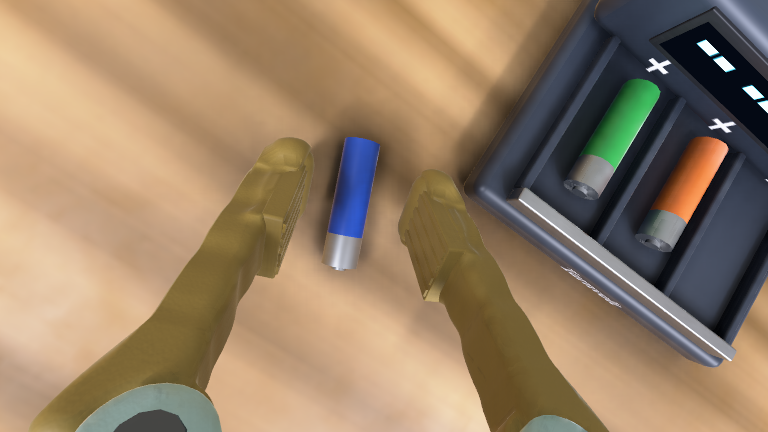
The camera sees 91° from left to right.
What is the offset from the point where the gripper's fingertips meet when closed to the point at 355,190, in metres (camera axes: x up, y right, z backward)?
(0.001, -0.002, -0.007)

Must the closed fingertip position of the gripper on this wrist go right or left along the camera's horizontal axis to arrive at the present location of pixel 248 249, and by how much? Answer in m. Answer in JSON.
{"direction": "left", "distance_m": 0.022}

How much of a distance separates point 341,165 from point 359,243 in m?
0.031

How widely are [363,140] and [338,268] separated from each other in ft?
0.162

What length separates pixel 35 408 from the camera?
13.3 centimetres

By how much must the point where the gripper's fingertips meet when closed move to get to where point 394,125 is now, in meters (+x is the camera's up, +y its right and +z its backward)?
(0.029, 0.013, -0.023)

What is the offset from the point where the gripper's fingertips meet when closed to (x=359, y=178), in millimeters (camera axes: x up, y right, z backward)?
(6, 0, -7)

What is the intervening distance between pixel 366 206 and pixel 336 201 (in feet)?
0.038

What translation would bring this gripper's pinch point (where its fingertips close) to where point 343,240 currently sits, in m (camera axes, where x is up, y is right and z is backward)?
(-0.018, -0.006, -0.006)

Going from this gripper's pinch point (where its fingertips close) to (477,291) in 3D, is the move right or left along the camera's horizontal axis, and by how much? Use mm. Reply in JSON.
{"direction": "right", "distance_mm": 33}

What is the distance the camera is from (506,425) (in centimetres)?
7.2

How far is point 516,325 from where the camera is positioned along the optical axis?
3.48 inches

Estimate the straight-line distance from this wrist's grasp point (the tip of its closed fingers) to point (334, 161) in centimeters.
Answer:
2.6

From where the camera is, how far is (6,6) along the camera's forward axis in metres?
0.129

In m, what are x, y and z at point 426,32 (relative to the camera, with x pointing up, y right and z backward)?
(0.078, 0.018, -0.161)

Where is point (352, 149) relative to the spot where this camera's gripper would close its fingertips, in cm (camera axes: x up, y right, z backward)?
(1.7, -0.3, -0.7)

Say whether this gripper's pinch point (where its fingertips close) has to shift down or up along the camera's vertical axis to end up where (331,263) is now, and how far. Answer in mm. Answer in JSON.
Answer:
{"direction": "down", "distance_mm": 26}

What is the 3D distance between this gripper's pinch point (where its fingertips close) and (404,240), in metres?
0.024

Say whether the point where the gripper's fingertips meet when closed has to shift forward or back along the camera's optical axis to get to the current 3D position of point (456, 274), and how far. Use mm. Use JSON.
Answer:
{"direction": "back", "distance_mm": 29}

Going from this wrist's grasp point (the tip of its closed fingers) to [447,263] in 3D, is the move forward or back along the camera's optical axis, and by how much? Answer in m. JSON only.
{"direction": "back", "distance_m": 0.028}
